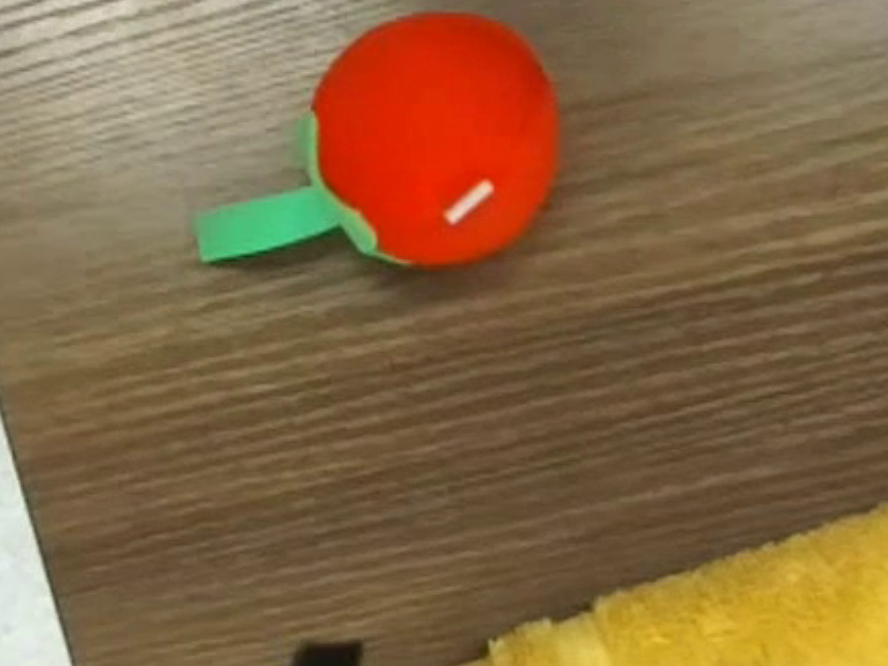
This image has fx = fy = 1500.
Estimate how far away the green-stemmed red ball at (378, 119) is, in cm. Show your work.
Actual span: about 4.6 cm
Endpoints: (374, 259), (381, 26)
Apparent span = sqrt((381 - 374)^2 + (259 - 26)^2) = 233 px
Depth = focal length * actual span / apparent span = 1500 * 4.6 / 233 = 29.6 cm
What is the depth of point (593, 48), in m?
0.339
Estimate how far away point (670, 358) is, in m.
0.348
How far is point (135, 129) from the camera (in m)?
0.334
